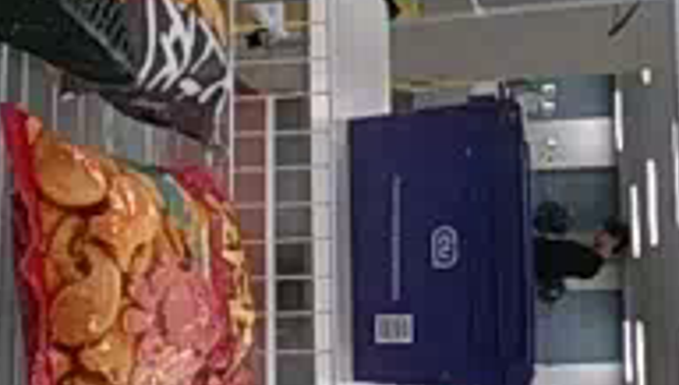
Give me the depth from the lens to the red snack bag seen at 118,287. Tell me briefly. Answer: The depth is 34 centimetres.
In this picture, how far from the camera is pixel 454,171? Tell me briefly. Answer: I'd say 138 centimetres.
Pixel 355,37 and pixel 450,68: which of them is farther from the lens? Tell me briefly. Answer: It's pixel 450,68.
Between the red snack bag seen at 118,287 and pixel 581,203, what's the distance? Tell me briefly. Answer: roughly 697 centimetres
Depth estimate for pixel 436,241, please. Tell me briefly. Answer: Roughly 137 centimetres from the viewpoint.
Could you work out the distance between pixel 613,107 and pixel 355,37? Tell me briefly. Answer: Close to 587 centimetres.
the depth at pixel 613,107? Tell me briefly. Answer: 684 centimetres or so.
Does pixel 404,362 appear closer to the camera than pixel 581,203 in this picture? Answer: Yes
